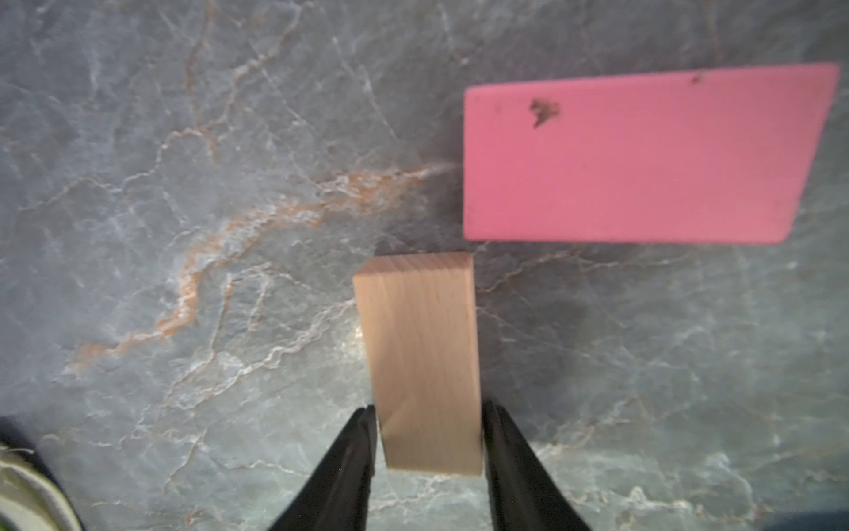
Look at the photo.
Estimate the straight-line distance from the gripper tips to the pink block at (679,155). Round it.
9 cm.
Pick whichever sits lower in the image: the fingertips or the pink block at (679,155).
The fingertips.
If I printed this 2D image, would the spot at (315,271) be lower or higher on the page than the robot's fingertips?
Higher.
